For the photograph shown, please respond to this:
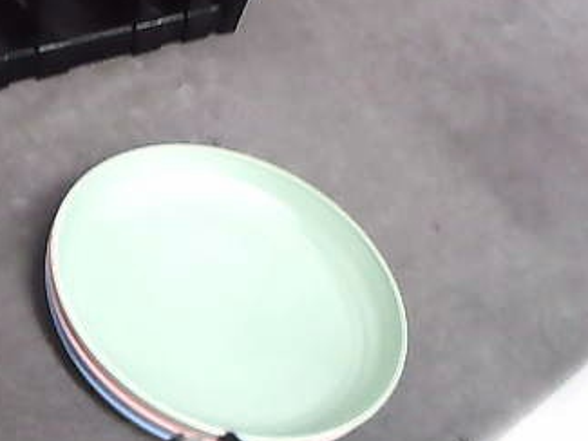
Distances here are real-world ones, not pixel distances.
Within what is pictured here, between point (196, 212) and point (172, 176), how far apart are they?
0.03 m

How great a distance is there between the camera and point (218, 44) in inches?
24.33

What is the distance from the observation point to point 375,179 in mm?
597

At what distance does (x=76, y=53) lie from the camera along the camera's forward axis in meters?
0.54

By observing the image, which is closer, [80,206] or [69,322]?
[69,322]

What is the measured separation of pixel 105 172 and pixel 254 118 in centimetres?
15.1

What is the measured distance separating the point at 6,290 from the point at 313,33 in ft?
1.16

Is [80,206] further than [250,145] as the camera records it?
No

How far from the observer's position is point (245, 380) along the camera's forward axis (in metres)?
0.44

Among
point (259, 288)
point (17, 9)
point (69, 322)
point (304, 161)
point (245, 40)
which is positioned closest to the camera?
point (69, 322)

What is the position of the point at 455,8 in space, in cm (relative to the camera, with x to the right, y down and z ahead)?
(14.3, -19.0, 77.3)

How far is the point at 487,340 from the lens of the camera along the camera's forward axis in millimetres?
544

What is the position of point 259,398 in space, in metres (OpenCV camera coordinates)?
(-0.018, 0.097, 0.441)

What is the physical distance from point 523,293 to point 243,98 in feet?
0.78

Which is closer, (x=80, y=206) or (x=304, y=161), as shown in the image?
(x=80, y=206)

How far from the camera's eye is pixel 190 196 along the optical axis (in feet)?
1.66

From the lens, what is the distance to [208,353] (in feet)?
1.46

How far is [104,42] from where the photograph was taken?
1.801 ft

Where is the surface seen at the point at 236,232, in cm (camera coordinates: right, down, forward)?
(-3.6, 0.7, 50.6)

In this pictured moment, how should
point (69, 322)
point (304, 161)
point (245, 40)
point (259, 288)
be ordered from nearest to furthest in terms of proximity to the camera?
point (69, 322) < point (259, 288) < point (304, 161) < point (245, 40)

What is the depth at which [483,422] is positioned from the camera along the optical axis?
50.2 centimetres

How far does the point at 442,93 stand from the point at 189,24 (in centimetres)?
21.9

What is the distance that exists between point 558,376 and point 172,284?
0.26m
